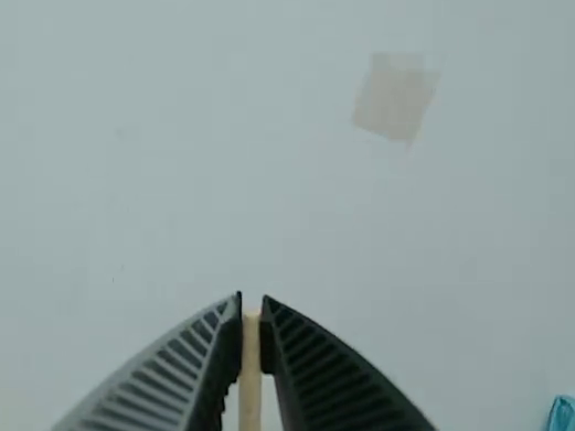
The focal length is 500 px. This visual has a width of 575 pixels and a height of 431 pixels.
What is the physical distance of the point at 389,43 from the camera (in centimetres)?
35.7

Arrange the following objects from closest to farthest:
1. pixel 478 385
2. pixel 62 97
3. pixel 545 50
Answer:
pixel 62 97 < pixel 545 50 < pixel 478 385

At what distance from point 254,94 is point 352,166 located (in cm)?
9.5

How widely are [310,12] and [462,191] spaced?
189mm

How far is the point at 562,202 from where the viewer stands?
1.428 feet

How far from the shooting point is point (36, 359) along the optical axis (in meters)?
0.370

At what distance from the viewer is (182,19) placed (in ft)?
1.050

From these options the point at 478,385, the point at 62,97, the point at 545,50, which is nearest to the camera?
the point at 62,97

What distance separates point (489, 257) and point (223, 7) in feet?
0.982

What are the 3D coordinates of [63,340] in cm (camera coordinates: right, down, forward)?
(-16.7, 9.3, 37.2)

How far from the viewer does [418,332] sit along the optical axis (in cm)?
44.6

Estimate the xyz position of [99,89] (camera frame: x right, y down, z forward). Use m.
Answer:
(-0.121, -0.081, 0.322)

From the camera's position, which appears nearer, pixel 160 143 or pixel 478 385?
pixel 160 143

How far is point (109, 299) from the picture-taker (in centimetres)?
37.3

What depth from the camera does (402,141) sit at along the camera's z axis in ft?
1.266

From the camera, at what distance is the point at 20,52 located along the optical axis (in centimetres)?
30.1

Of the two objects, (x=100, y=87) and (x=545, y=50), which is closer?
(x=100, y=87)

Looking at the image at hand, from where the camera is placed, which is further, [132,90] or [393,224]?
[393,224]

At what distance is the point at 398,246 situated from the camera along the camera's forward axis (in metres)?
0.416

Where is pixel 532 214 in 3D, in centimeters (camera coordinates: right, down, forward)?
(21.1, -0.1, 43.4)

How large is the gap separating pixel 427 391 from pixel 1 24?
0.445 m

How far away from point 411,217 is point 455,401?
199 millimetres

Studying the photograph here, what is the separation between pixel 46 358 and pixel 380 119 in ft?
1.009
